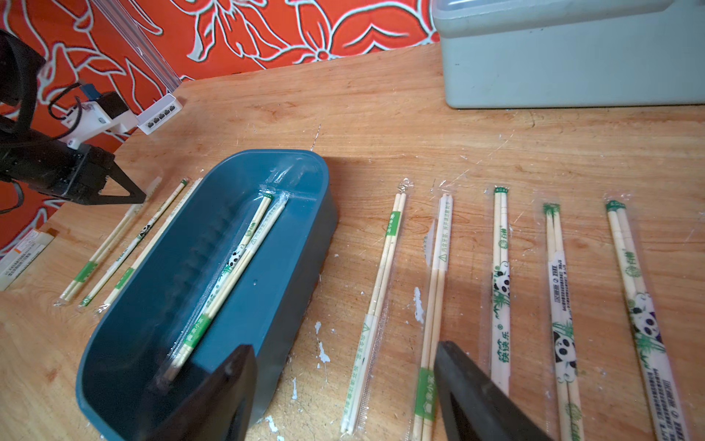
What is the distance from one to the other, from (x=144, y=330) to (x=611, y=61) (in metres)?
0.487

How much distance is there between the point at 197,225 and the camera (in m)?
0.282

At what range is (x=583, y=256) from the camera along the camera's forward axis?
19.2 centimetres

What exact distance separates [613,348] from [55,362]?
543 millimetres

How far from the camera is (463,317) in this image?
194 mm

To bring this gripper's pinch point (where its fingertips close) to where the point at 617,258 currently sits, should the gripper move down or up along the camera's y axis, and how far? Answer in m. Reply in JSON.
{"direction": "up", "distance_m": 0.020}

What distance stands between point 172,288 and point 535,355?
0.328 meters

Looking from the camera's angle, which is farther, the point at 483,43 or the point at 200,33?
the point at 200,33

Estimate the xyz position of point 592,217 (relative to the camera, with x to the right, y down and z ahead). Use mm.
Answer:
(205, 2, 204)

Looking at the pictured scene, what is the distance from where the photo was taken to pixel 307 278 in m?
0.220

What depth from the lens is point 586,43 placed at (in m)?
0.210

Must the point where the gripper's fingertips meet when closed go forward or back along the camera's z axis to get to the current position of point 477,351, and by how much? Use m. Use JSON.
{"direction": "forward", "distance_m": 0.084}

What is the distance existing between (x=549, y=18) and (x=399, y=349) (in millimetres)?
280

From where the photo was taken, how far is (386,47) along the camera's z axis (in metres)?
0.474

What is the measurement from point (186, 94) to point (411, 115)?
2.024 ft

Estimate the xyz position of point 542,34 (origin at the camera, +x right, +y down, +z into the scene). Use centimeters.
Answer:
(17.3, -14.7, 21.5)

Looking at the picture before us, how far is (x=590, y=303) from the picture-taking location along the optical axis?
17.5cm

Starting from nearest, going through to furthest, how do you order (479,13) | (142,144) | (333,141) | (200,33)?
(479,13)
(333,141)
(142,144)
(200,33)

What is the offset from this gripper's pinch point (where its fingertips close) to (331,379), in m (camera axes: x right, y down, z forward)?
(-0.011, 0.073, 0.103)

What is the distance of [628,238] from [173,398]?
0.398 meters

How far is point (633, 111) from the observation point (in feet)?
0.796

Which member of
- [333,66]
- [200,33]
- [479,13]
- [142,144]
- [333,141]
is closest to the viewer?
[479,13]

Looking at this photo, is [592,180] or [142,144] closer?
[592,180]

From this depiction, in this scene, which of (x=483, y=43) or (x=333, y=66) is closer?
(x=483, y=43)

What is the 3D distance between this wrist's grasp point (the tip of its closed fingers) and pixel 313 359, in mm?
135

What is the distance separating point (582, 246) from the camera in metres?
0.195

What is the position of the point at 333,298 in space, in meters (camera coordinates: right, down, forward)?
(-0.011, 0.073, 0.234)
